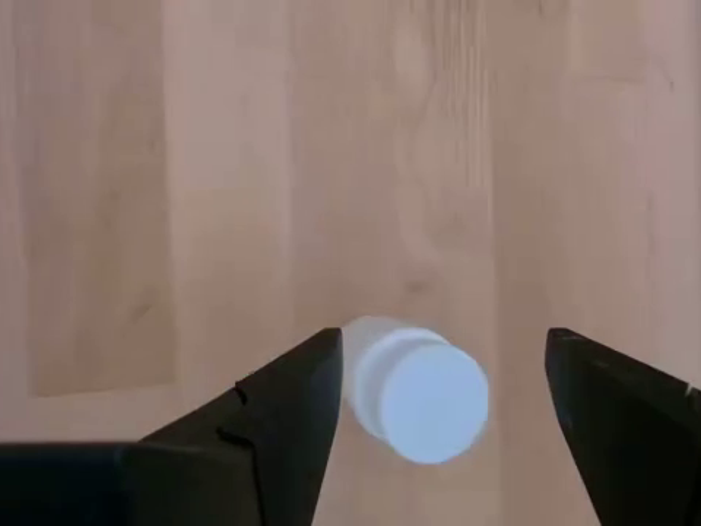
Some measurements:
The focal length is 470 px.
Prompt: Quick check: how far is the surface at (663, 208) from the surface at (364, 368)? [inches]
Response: 8.0 inches

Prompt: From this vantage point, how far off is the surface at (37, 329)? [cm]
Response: 17.9 centimetres

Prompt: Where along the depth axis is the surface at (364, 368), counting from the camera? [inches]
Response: 5.8 inches

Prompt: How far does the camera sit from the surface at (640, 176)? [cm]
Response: 24.2 centimetres

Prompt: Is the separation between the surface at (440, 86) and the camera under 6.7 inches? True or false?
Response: false

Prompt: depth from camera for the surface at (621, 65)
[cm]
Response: 24.0 centimetres

